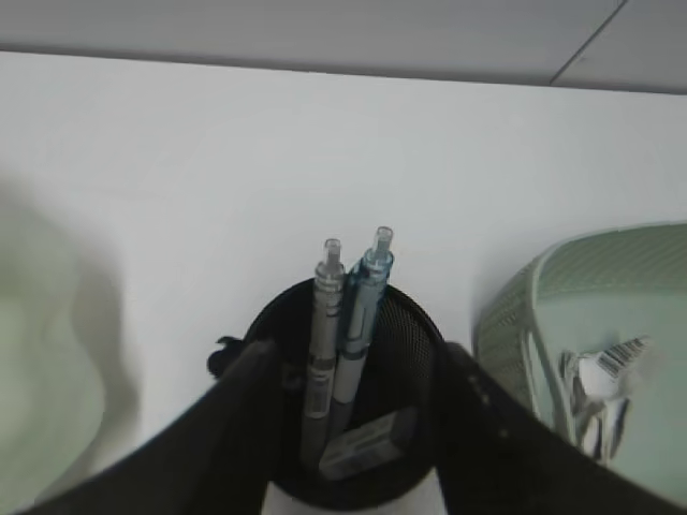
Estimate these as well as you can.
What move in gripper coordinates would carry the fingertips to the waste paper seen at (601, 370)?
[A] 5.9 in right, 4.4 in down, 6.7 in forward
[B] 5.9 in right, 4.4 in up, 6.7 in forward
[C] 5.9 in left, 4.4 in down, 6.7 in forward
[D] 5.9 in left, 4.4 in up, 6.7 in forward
[A] 5.9 in right, 4.4 in down, 6.7 in forward
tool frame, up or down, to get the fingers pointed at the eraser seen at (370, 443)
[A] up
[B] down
[B] down
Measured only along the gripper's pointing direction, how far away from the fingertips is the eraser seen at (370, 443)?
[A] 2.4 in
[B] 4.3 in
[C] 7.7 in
[A] 2.4 in
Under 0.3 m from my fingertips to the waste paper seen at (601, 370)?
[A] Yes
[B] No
[A] Yes
